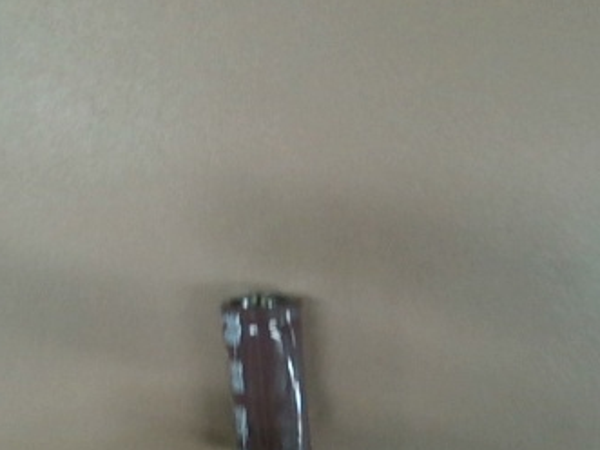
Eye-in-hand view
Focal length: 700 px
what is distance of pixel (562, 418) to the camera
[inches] Depth: 10.6 inches.
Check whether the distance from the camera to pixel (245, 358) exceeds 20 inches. no
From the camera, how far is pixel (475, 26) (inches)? It's roughly 10.1 inches from the lens.
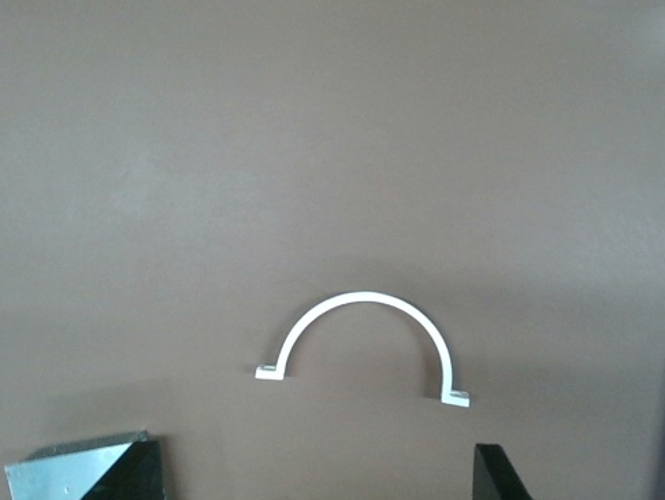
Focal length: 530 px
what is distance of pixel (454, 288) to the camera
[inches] Depth: 19.7 inches.
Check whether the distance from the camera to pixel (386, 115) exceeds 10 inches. yes
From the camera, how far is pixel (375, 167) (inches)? It's roughly 19.8 inches from the lens.
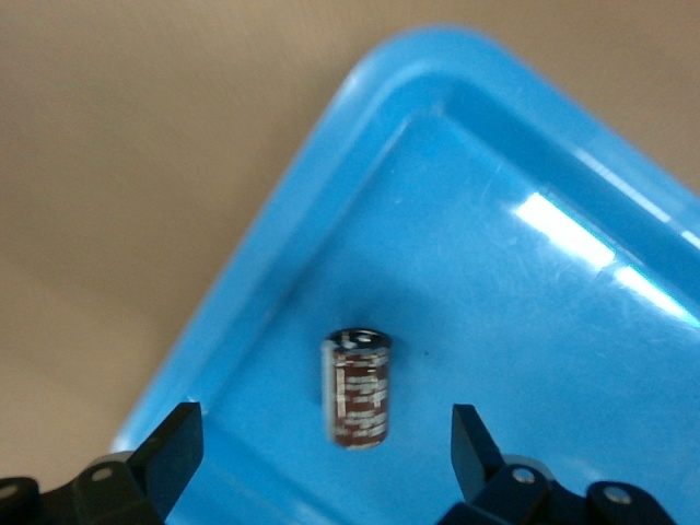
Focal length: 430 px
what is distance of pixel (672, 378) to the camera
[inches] Depth: 7.3 inches.
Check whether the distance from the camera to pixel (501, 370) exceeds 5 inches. yes
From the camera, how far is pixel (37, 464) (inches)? It's roughly 9.9 inches from the lens.
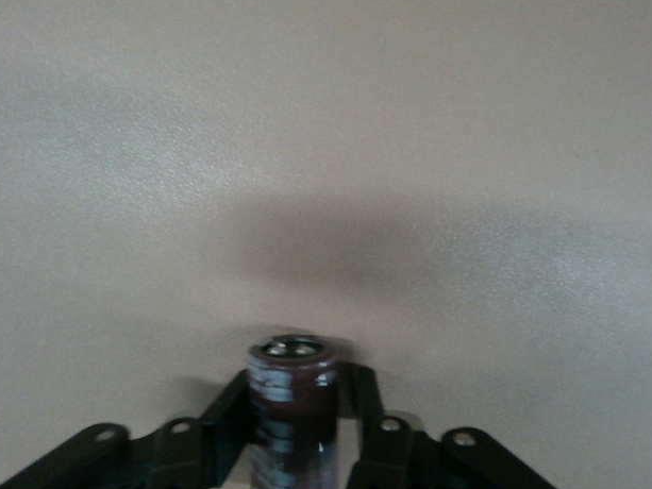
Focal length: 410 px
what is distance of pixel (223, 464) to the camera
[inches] Depth: 4.9 inches.
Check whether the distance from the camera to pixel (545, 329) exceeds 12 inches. no
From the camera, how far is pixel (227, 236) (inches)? It's roughly 5.9 inches from the lens.
